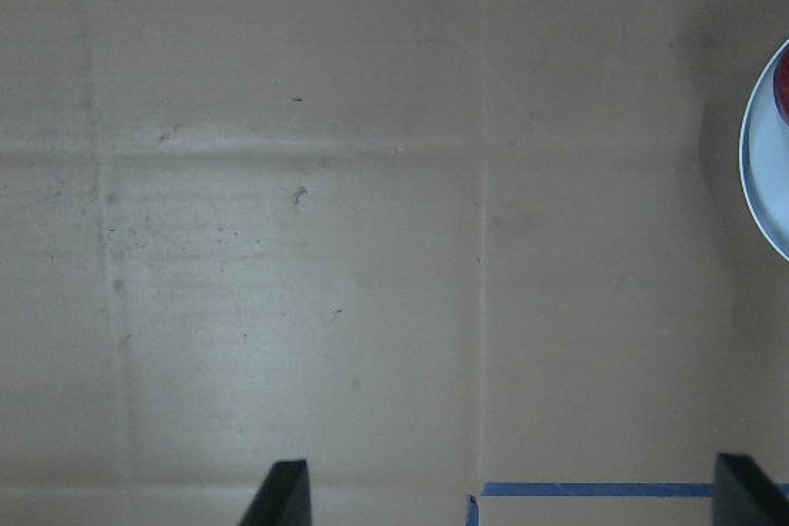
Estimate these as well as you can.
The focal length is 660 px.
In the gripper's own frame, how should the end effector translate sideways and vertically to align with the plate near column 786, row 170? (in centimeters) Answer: The gripper should go 19.5 centimeters to the right and 7.4 centimeters up.
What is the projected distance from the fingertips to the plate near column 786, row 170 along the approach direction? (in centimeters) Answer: Still 26.5 centimeters.
